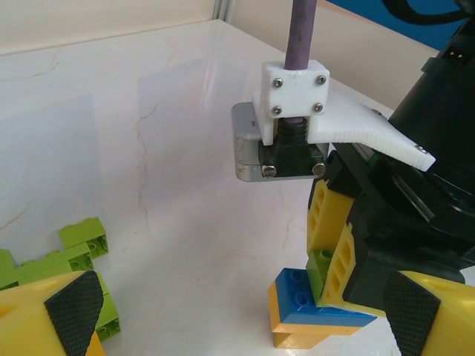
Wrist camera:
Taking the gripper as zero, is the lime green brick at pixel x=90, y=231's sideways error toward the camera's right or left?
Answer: left
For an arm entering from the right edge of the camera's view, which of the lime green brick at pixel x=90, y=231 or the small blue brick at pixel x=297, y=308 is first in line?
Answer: the small blue brick
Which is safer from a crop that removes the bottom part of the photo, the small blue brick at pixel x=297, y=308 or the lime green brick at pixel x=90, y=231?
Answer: the lime green brick
